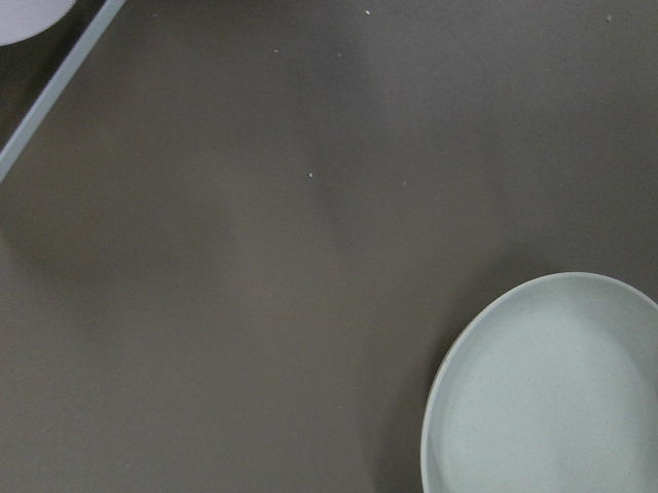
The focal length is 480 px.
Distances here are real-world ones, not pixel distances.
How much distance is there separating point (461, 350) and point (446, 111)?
0.15m

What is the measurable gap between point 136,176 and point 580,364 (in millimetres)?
307

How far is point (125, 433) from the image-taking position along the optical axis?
26.2 cm

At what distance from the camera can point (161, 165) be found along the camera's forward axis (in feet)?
0.90

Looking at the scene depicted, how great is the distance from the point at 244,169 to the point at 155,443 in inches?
6.39

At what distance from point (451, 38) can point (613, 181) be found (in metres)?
0.15

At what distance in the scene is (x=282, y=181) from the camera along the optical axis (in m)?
0.29

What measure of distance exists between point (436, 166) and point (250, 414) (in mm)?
191

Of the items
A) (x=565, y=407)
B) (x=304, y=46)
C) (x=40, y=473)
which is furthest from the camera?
(x=565, y=407)

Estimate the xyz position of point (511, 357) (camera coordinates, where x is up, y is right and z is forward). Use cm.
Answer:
(-7.1, 11.8, 31.1)

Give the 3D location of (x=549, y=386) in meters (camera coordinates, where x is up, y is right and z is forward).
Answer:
(-0.091, 0.146, 0.317)

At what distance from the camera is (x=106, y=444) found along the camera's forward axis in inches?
10.21

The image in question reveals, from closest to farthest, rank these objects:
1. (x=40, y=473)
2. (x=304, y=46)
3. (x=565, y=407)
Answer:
(x=40, y=473)
(x=304, y=46)
(x=565, y=407)

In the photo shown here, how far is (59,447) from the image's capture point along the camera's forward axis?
10.01 inches

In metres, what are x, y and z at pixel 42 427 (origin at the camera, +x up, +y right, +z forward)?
(-0.095, -0.152, 0.253)

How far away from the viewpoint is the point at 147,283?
0.881 feet

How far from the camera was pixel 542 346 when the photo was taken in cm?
31.7

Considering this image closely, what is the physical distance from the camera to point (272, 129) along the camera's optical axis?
288 mm

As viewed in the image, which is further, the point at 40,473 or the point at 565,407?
the point at 565,407

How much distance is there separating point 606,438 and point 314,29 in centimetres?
33.2

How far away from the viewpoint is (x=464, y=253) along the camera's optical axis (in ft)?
1.02

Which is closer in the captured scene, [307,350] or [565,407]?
[307,350]

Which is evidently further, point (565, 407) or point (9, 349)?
point (565, 407)
